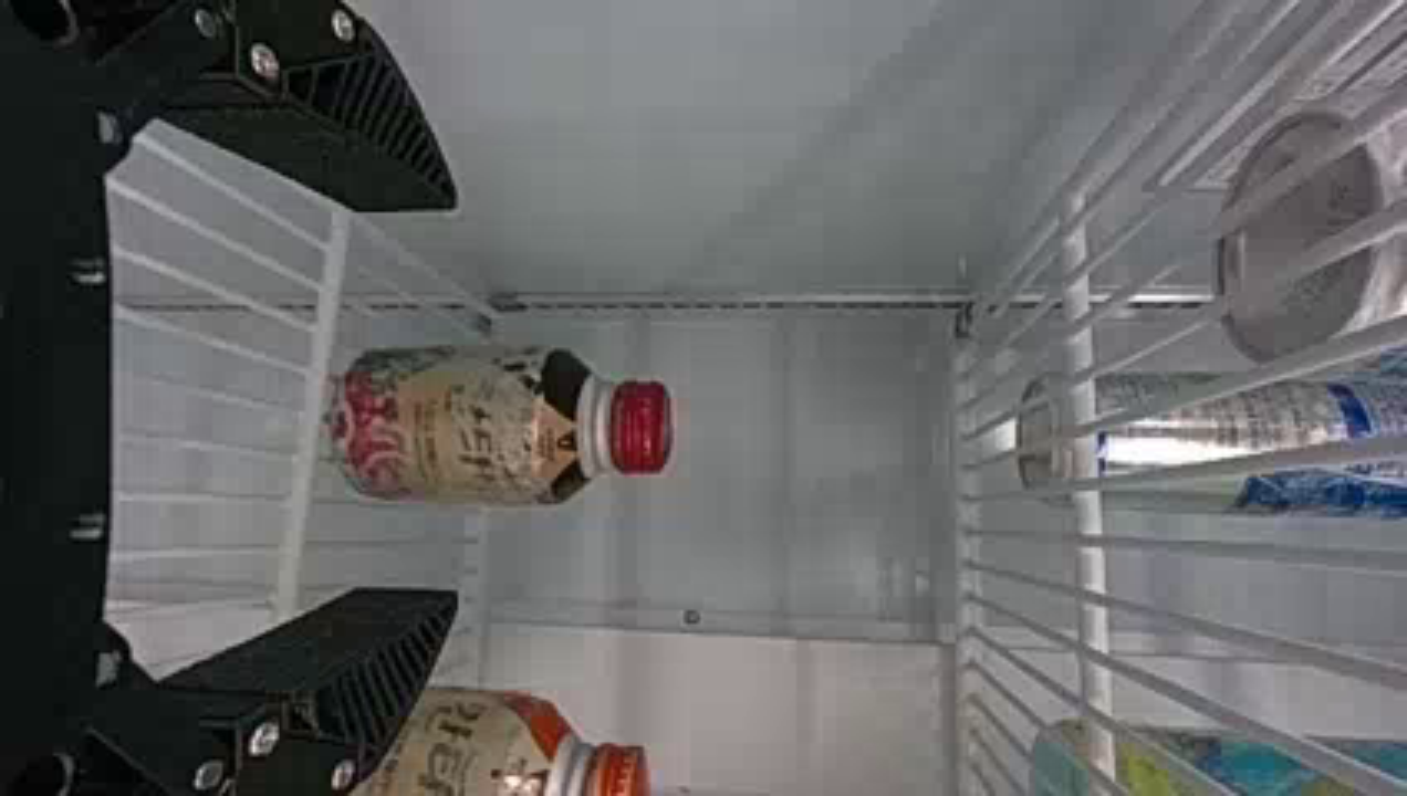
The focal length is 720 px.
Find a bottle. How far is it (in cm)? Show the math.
Location: (489, 426)
Edges: (330, 426), (671, 426)
Apparent size = 671 − 330 = 341 px
Physical size ≈ 13.2 cm
Depth = focal length × physical size / apparent size = 720 × 13.2 / 341 = 27.9 cm
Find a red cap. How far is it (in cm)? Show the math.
Location: (642, 409)
Edges: (642, 383), (642, 472)
Apparent size = 472 − 383 = 89 px
Physical size ≈ 3.5 cm
Depth = focal length × physical size / apparent size = 720 × 3.5 / 89 = 28.3 cm
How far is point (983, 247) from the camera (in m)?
0.332
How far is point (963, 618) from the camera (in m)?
0.376
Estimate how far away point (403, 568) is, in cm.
43.4
